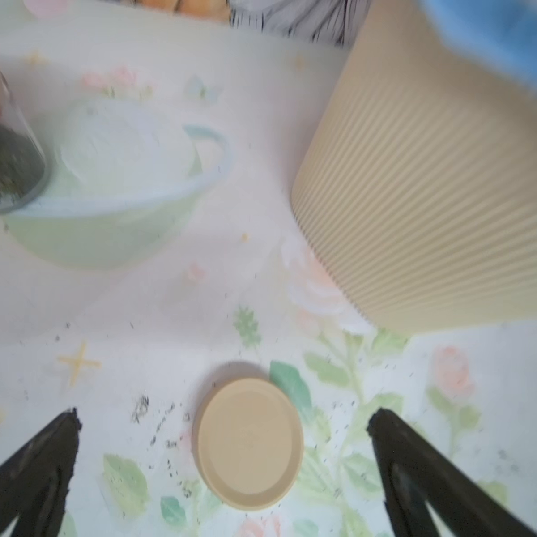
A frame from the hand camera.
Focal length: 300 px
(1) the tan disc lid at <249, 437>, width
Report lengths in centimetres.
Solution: Approximately 8.4 centimetres.
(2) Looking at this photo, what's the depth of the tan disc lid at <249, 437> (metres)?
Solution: The camera is 0.229 metres from the tan disc lid at <249, 437>.
